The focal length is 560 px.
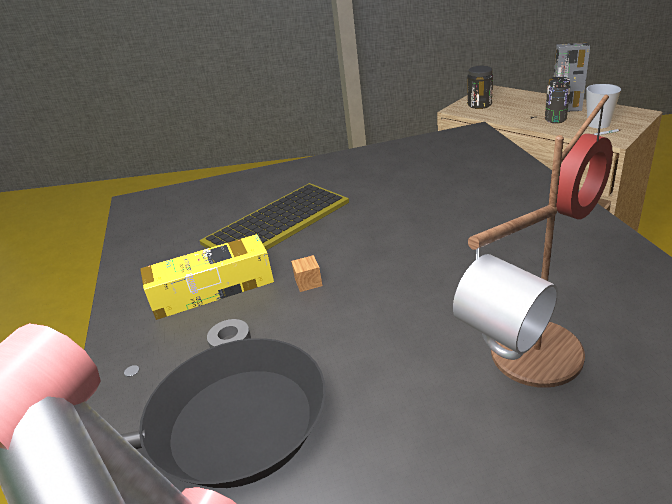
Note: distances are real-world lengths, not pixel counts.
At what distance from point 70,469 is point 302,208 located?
86.0cm

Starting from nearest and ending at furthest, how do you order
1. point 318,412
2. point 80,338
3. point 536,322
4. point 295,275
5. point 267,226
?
point 536,322 < point 318,412 < point 295,275 < point 267,226 < point 80,338

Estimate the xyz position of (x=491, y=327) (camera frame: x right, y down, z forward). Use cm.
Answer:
(15.5, 7.5, 55.2)

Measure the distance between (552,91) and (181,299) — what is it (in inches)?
45.12

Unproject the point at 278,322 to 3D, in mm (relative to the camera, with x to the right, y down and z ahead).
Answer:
(-94, 117, 941)

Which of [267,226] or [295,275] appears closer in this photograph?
[295,275]

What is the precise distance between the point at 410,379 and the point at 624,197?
1.060m

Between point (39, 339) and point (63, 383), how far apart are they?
0.132 ft

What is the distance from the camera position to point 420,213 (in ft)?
3.861

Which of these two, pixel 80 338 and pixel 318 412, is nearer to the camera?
pixel 318 412

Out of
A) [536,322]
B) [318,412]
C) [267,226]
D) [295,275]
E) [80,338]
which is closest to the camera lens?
[536,322]

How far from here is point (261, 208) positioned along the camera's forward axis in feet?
4.095

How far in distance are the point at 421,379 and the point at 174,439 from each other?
0.342m

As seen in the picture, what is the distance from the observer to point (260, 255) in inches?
39.32

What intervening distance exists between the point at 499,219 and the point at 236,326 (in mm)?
562

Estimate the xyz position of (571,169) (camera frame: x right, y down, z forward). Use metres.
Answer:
(0.298, -0.105, 0.692)

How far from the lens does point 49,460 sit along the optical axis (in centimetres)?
40.7

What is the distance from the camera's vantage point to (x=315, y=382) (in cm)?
77.7

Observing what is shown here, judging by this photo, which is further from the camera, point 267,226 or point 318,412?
point 267,226

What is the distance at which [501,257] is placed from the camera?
39.86 inches

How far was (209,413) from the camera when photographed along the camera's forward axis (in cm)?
79.2

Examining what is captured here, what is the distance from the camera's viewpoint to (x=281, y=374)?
835mm

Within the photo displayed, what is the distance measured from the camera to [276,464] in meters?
0.669
